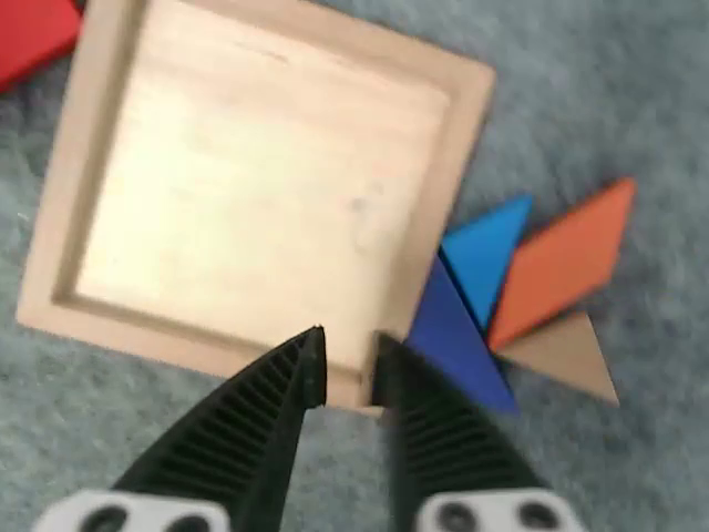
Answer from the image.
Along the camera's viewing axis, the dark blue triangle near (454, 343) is 176 mm out.
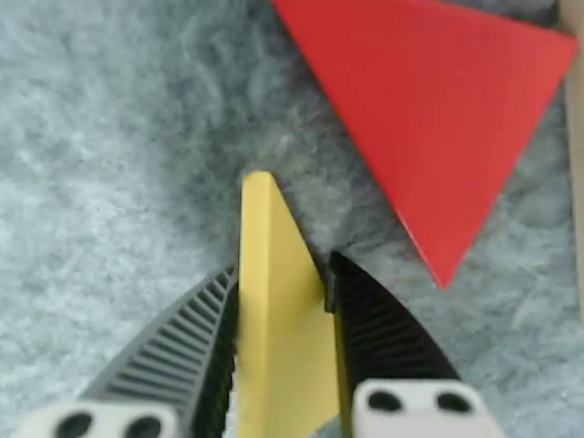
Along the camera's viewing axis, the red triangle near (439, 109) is 90 mm out.
